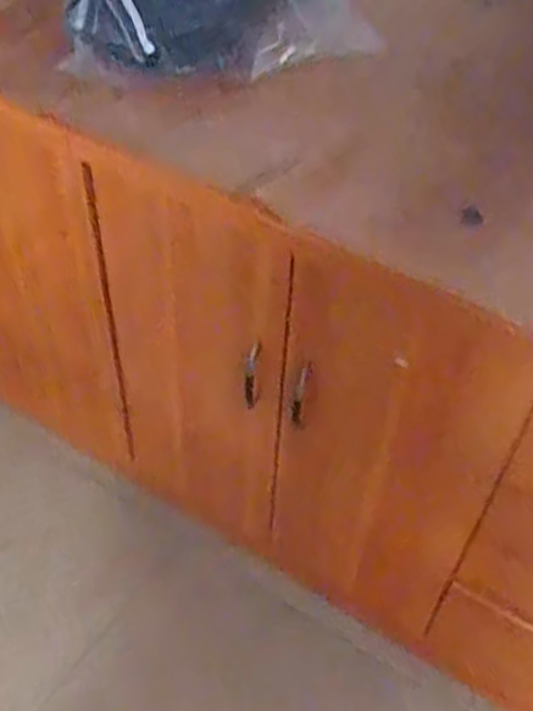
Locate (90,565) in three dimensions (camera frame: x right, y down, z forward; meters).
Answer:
(-0.282, 0.337, 1.334)

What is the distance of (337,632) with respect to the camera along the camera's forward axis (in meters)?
1.176

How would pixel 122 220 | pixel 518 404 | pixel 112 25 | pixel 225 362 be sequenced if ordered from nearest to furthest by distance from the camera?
pixel 518 404 → pixel 112 25 → pixel 122 220 → pixel 225 362

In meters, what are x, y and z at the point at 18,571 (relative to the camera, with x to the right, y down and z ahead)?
(-0.409, 0.356, 1.363)

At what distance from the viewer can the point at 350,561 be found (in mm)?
1142

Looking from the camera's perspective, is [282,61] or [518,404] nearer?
[518,404]

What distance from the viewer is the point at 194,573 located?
1.271 meters

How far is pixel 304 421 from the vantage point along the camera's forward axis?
1076mm

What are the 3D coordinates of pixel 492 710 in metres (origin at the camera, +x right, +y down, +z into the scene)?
(0.297, 0.470, 1.125)

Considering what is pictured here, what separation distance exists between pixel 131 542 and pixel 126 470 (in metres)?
0.114

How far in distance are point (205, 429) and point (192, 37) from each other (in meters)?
0.543

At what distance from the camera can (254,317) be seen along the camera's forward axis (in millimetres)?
1015

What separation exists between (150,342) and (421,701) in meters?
0.617

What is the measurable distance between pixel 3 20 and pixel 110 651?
0.912 meters

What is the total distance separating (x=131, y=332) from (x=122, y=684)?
1.761ft

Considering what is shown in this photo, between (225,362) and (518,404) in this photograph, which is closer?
(518,404)

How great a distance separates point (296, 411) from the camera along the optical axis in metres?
1.071

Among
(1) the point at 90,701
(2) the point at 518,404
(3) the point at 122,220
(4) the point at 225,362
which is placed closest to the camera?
(2) the point at 518,404

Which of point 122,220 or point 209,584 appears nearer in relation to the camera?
point 122,220

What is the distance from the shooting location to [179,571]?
1.281m

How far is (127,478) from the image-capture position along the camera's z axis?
1.330 metres

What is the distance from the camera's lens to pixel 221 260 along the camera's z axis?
0.977 m

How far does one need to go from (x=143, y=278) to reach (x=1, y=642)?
66.6cm
